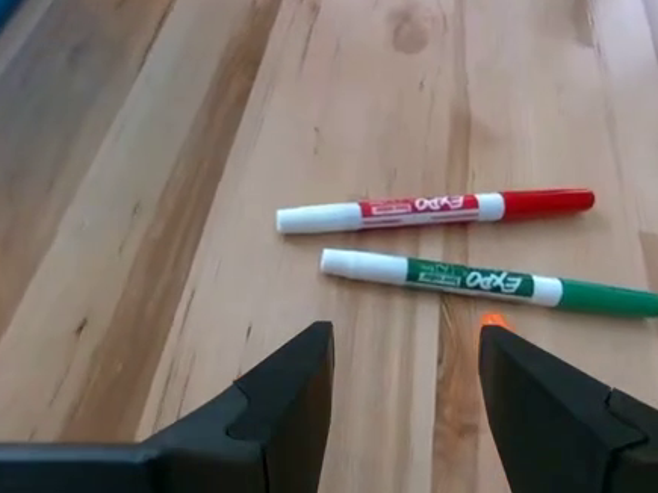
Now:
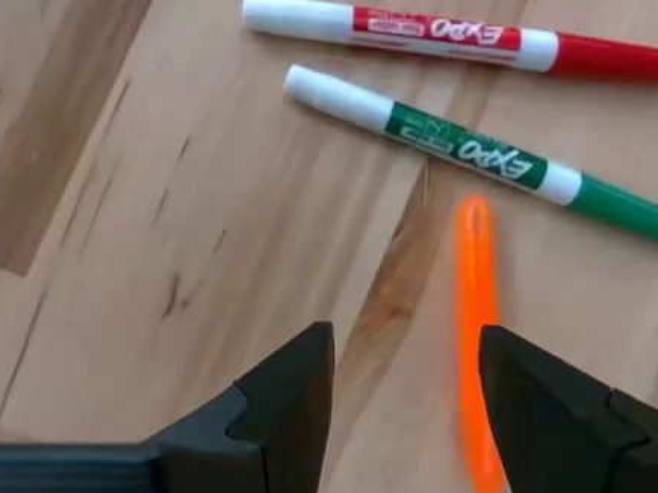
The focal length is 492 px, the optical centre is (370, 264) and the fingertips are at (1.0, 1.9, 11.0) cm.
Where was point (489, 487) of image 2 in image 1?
out of view
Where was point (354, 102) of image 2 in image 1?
[379, 263]
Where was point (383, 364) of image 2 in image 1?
[471, 485]
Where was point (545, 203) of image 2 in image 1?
[540, 308]
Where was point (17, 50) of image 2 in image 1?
[100, 286]
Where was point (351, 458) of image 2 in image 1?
out of view
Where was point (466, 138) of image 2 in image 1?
[468, 271]
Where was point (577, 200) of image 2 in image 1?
[563, 298]
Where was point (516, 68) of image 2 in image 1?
[479, 221]
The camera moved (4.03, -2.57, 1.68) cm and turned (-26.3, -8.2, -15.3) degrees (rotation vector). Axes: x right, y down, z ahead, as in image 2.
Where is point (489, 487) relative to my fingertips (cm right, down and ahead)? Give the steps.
Same point in image 1: out of view, so can't triangulate
Depth ≈ 14.6 cm
Right of the camera = (x − centre x) × depth / focal length = (489 − 370) × 14.6 / 492 = 3.5 cm
Down from the camera = (y − centre y) × depth / focal length = (487 − 264) × 14.6 / 492 = 6.6 cm
Offset = (right, down, depth) − fingertips = (3.5, 6.6, 14.6) − (1.0, 1.9, 11.0) = (2.5, 4.7, 3.6) cm
Is that point where the fingertips would close? no
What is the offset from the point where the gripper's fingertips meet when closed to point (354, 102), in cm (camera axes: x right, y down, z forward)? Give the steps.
Same point in image 1: (379, 263)
Lens distortion: small
With the camera's turn undone = (379, 263) rotated by (26.3, 8.2, 15.3) degrees = (489, 34)
Disparity in x = 489 − 354 = 135 px
Pixels from centre = 489 − 370 = 119 px
Depth = (focal length × move right − pixels from centre × move ahead) / disparity = (492 × 4.03 − 119 × 1.68) / 135 = (1982.76 − 199.92) / 135 = 1782.84 / 135 = 13.2 cm
Right of the camera = (x − centre x) × depth / focal length = (354 − 370) × 13.2 / 492 = -0.4 cm
Down from the camera = (y − centre y) × depth / focal length = (102 − 264) × 13.2 / 492 = -4.3 cm
Offset = (right, down, depth) − fingertips = (-0.4, -4.3, 13.2) − (1.0, 1.9, 11.0) = (-1.4, -6.2, 2.2) cm
Is that point where the fingertips would close? no
